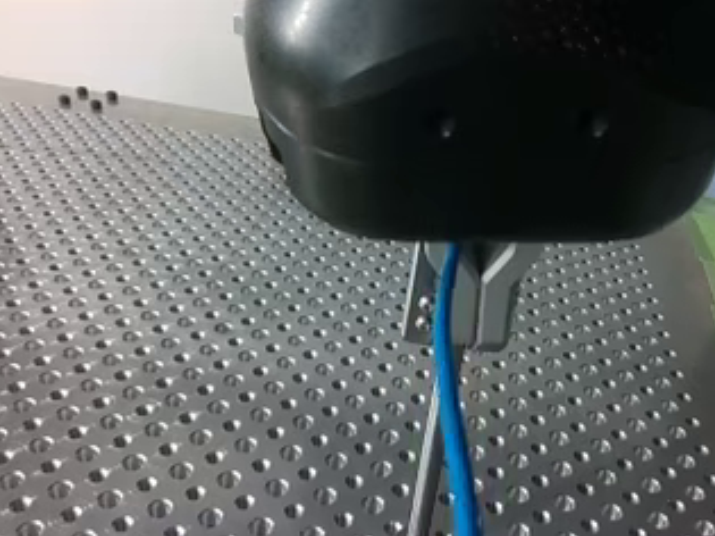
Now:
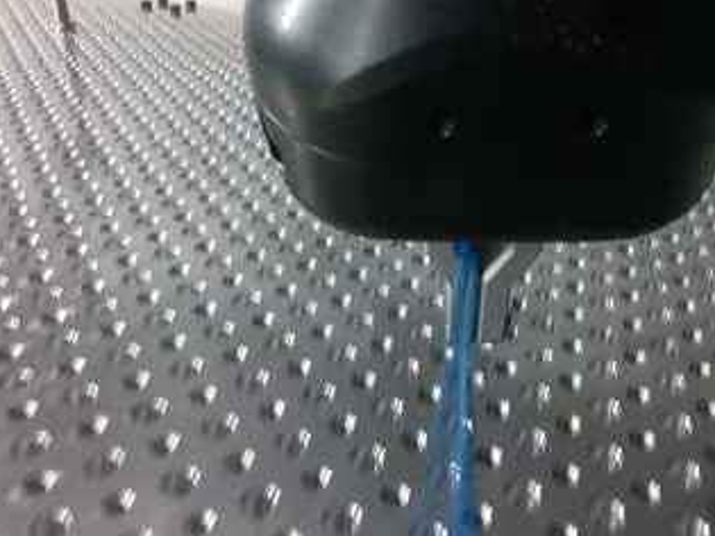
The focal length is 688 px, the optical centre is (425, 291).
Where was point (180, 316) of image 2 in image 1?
out of view
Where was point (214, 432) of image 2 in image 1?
out of view
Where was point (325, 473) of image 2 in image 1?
out of view
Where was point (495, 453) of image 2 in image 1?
out of view
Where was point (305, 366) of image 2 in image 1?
out of view
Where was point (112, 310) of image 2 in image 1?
out of view
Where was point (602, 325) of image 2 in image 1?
out of view
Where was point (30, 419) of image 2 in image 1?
out of view
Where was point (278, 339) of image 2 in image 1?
out of view
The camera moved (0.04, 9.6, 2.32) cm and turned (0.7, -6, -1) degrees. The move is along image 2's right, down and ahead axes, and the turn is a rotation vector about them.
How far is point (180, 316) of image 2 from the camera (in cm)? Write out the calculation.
Match in image 1: out of view, so can't triangulate
Estimated depth ≈ 22.2 cm
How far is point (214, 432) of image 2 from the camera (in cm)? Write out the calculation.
Match in image 1: out of view, so can't triangulate
Estimated depth ≈ 17.9 cm
